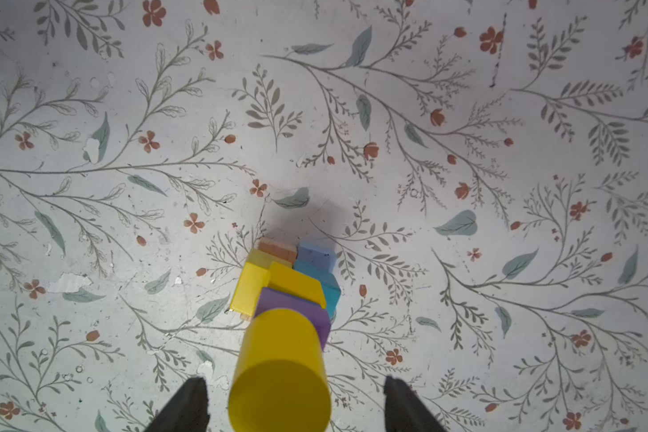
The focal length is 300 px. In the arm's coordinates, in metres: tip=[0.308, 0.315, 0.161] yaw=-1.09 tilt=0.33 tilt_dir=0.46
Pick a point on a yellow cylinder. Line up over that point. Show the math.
Yellow cylinder: at (279, 401)
Spot straight below the gripper: (292, 396)
Offset right in the picture ≈ -0.004 m
Offset up in the picture ≈ 0.007 m
Picture right, in the arm's axes = (cos(yaw), sin(yaw)) = (cos(-1.09), sin(-1.09)) = (0.462, -0.887)
Picture up, in the arm's axes = (-sin(yaw), cos(yaw)) = (0.887, 0.462)
Move = offset right × picture right + offset up × picture up = -0.004 × (0.462, -0.887) + 0.007 × (0.887, 0.462) = (0.004, 0.007) m
New position = tip + move = (0.308, 0.315) + (0.004, 0.007) = (0.312, 0.322) m
Distance to move = √(0.004² + 0.007²) = 0.008 m
Lined up to begin with (within 0.02 m)? 0.008 < 0.02, so yes
